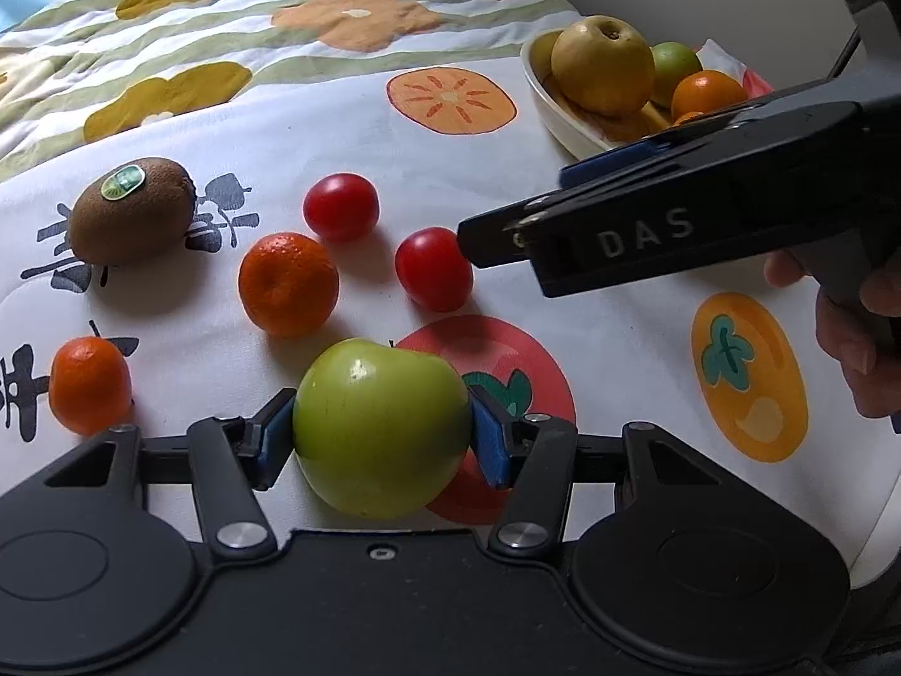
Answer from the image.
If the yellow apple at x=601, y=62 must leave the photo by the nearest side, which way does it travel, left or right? Right
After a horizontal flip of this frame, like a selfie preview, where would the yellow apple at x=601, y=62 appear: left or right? Left
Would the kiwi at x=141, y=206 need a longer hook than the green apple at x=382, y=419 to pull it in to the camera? Yes
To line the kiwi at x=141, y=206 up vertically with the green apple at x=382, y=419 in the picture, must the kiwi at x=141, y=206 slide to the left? No
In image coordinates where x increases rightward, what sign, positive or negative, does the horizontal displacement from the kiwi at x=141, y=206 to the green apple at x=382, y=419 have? Positive
